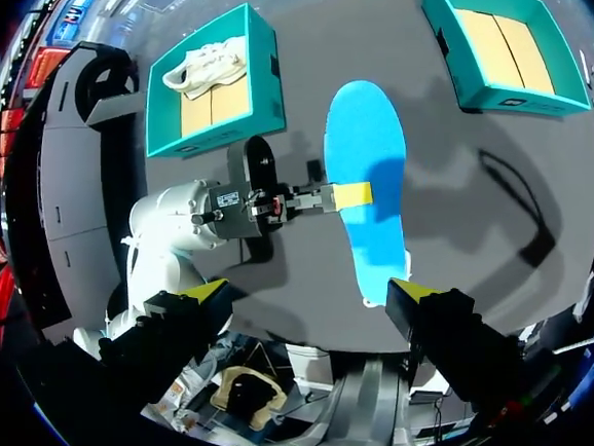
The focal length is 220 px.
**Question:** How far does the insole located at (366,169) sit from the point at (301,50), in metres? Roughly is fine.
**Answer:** 0.41 metres

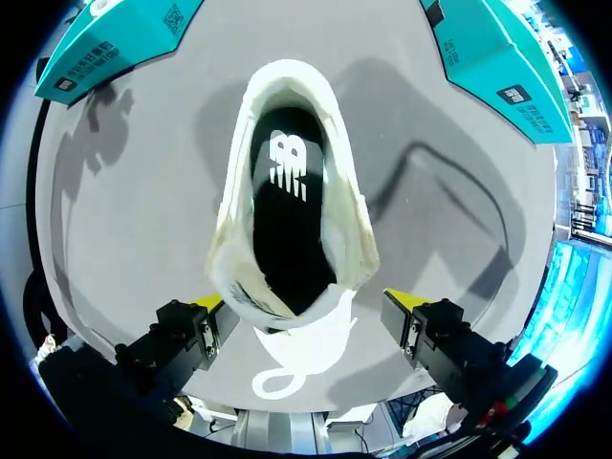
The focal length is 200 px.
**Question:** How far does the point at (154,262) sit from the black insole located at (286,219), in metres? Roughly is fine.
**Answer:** 0.19 metres

